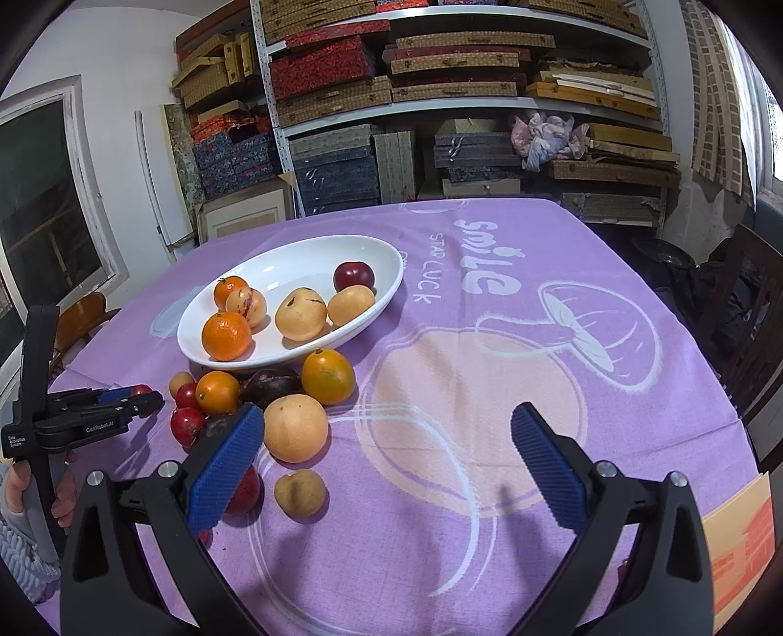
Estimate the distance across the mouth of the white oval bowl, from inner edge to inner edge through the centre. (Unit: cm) 24.6 centimeters
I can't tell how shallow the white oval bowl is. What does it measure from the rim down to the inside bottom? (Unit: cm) 2.9 centimeters
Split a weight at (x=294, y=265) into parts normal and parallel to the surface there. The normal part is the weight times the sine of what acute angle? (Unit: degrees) 61°
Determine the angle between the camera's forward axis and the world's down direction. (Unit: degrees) 55°
